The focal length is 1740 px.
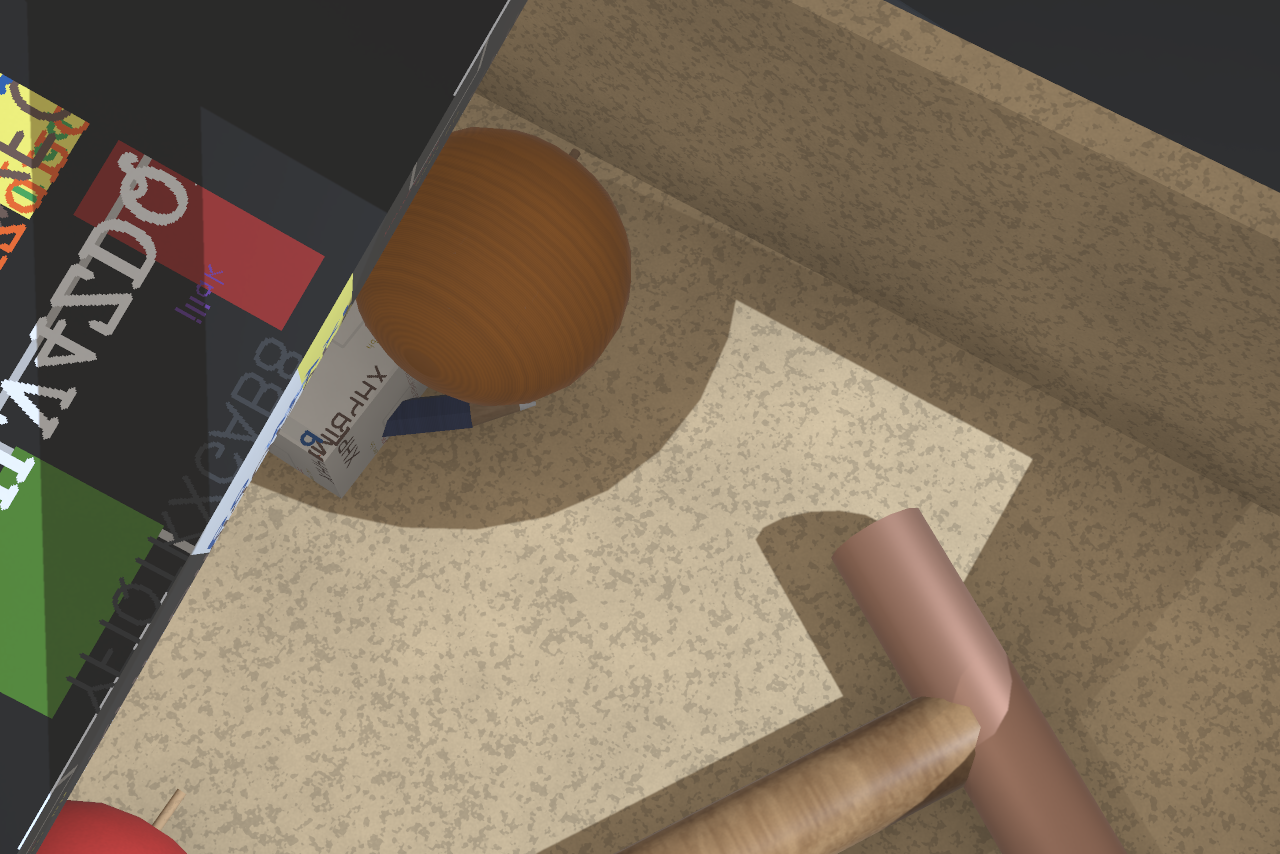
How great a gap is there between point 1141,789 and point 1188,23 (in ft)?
4.25

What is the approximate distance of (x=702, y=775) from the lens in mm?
450

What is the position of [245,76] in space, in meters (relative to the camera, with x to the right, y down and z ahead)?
(-0.077, -0.068, 0.338)

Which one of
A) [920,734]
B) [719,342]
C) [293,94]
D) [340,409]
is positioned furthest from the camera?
[719,342]

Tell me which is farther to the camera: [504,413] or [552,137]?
[552,137]

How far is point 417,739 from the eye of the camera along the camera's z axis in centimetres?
45.4

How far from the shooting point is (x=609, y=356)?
1.625 ft

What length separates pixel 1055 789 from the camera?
421 millimetres

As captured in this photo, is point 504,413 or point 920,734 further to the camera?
point 504,413

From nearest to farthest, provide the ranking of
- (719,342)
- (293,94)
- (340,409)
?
(293,94) < (340,409) < (719,342)

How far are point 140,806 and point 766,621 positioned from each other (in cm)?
17.0

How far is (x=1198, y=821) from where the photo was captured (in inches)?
17.49

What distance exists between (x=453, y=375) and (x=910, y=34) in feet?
0.44

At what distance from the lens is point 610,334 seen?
43.6 cm

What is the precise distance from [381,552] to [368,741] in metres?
0.05

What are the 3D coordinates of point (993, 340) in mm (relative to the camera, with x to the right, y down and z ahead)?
(98, -24, 481)

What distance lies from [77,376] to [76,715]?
0.06 meters

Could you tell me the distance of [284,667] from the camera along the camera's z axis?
46.2 cm

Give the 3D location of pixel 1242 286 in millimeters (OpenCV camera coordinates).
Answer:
(137, -32, 396)

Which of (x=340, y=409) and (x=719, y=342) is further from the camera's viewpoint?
(x=719, y=342)

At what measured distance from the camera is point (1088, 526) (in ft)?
1.56

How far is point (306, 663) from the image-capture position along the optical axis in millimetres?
462

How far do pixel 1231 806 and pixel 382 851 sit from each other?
0.22m
